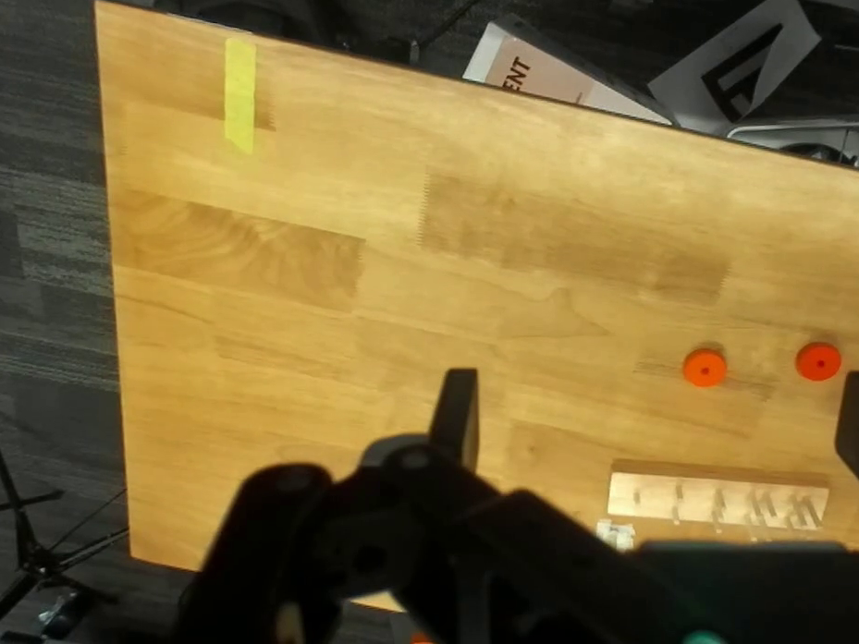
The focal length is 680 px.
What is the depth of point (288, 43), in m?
0.54
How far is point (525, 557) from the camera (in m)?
0.09
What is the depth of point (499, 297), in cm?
62.2
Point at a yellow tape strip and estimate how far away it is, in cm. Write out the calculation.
Pixel: (238, 49)
Edge pixels: (239, 147), (240, 40)
Apparent size = √((240 - 239)² + (147 - 40)²) = 107 px
Physical size ≈ 8.6 cm
Depth = focal length · physical size / apparent size = 680 · 8.6 / 107 = 54.7 cm
